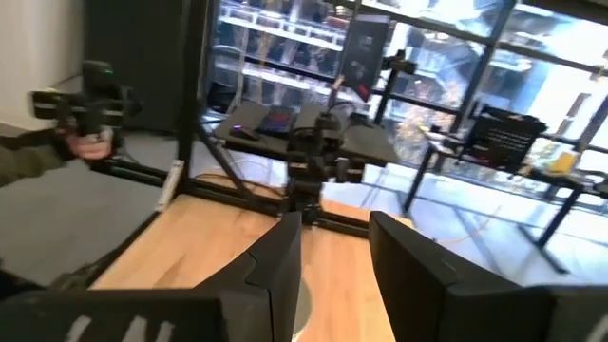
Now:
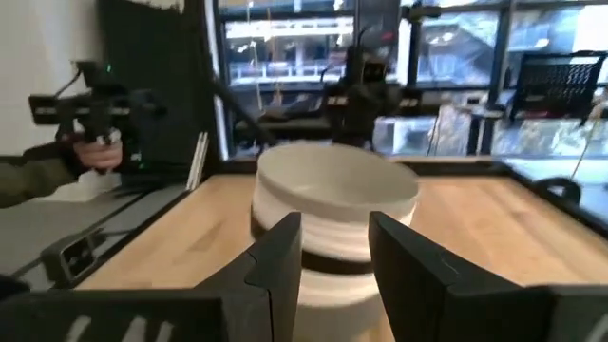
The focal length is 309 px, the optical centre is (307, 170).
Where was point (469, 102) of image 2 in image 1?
[433, 128]
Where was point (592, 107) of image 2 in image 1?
[521, 166]
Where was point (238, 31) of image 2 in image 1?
out of view
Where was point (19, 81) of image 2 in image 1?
out of view
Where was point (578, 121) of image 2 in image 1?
[509, 174]
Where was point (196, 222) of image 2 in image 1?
[162, 254]
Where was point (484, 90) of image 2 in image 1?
[451, 115]
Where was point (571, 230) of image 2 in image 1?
hidden
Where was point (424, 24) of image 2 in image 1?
[401, 74]
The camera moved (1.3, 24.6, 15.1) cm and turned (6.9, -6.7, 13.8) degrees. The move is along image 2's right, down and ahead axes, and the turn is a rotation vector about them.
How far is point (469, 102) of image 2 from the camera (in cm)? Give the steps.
Match in image 1: (433, 128)
Lens distortion: small
Corrected for the turn = (433, 128) rotated by (-6.9, 6.7, -13.8) degrees = (465, 130)
Disparity in y = 130 − 102 = 28 px
Pixels from centre = 130 − 170 = -40 px
Depth = (focal length × move down − pixels from centre × move ahead) / disparity = (309 × 24.6 − (-40) × 15.1) / 28 = (7601.4 − (-604)) / 28 = 8205.4 / 28 = 293.1 cm
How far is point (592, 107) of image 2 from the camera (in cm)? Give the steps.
Match in image 1: (521, 166)
Lens distortion: small
Corrected for the turn = (521, 166) rotated by (-6.9, 6.7, -13.8) degrees = (574, 144)
Disparity in y = 144 − 107 = 37 px
Pixels from centre = 144 − 170 = -26 px
Depth = (focal length × move down − pixels from centre × move ahead) / disparity = (309 × 24.6 − (-26) × 15.1) / 37 = (7601.4 − (-392.6)) / 37 = 7994 / 37 = 216.1 cm
